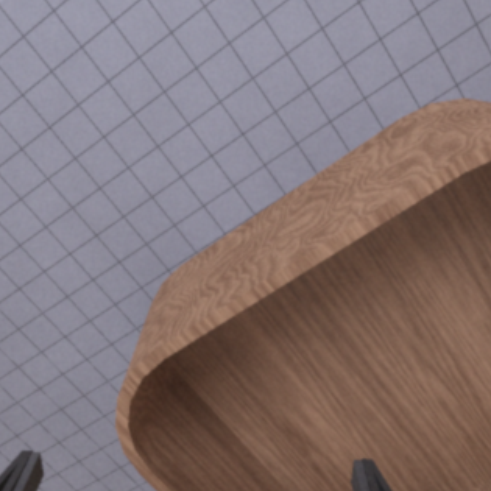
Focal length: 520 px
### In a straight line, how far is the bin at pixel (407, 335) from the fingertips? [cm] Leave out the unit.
18.1

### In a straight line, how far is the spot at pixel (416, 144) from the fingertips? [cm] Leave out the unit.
14.3

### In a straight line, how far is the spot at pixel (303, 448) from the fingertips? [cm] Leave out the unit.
20.1

